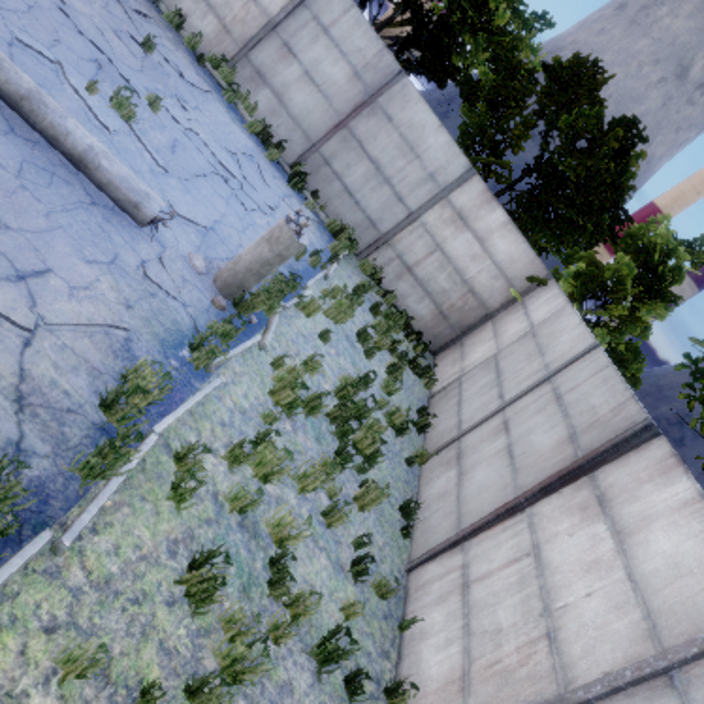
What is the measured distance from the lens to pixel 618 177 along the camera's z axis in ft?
54.6

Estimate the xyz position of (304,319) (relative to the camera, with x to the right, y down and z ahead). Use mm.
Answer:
(-836, -598, 10502)

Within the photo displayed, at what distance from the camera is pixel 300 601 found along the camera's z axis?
596cm

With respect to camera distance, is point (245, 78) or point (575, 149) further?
point (575, 149)

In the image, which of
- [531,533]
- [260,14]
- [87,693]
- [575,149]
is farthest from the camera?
[575,149]

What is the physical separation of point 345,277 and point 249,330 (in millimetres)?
5755

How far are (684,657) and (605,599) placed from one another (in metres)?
1.04

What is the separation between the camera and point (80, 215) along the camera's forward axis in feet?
22.4

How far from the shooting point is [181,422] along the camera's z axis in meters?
6.24

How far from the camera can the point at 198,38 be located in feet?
48.3

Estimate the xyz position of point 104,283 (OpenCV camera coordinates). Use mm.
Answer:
(-2671, -756, 6484)

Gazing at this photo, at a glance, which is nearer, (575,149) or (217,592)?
(217,592)

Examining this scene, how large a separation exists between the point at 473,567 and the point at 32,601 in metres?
5.02

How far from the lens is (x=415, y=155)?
582 inches

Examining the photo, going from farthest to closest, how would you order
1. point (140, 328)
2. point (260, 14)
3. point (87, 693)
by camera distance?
point (260, 14)
point (140, 328)
point (87, 693)

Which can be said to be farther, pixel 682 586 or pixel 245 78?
pixel 245 78

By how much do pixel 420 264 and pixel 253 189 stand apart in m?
5.29

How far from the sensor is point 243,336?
329 inches

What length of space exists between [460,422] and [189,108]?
8.19 meters

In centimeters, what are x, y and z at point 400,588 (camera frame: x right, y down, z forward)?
(62, 304, 795)

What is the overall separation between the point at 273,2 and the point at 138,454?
12895 millimetres

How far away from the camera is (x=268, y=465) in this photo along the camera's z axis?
670 centimetres

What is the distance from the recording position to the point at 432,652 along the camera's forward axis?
6.68m
